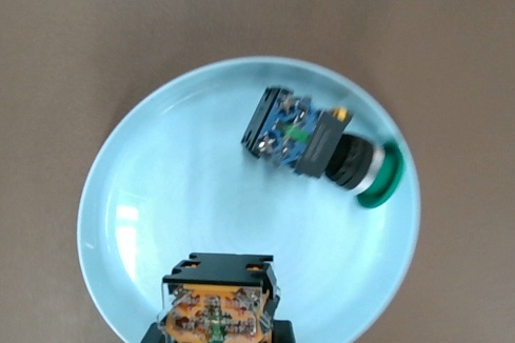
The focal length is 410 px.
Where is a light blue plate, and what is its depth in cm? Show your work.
Pixel: (174, 189)
Edges: (83, 194), (418, 217)
Size in the image = sqrt((418 - 83)^2 + (217 - 194)^2) = 336 px
Physical size: about 18.0 cm
Depth = focal length * physical size / size in the image = 410 * 18.0 / 336 = 22.0 cm
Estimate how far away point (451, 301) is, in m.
0.277
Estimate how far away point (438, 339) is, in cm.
28.4
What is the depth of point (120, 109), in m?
0.204
